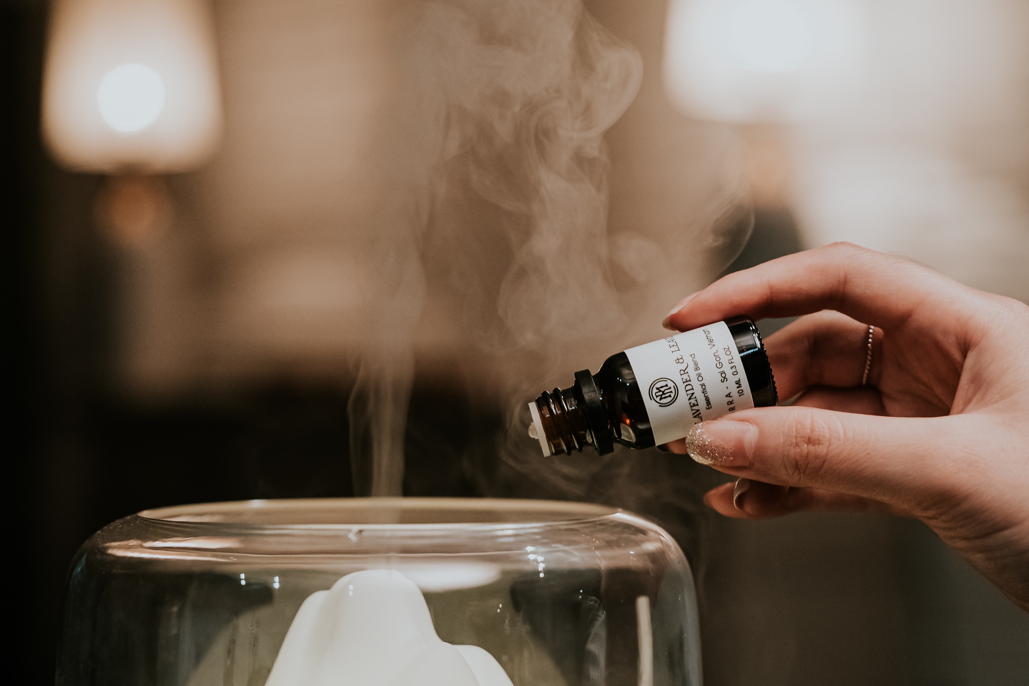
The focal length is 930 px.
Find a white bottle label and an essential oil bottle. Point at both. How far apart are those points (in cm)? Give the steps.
White bottle label: pixel (689, 380), depth ≈ 20.2 cm
Essential oil bottle: pixel (657, 391), depth ≈ 20.2 cm
Difference in the image plane ≈ 0.8 cm
Depth difference = 20.2 − 20.2 = 0.0 cm
Total distance = √(difference in the image plane² + depth difference²) = √(0.8² + 0.0²) = 0.8 cm
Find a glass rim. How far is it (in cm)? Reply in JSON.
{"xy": [379, 513], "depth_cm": 25.7}
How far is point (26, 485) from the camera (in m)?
0.337
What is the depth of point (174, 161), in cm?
33.9
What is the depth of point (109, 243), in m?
0.341
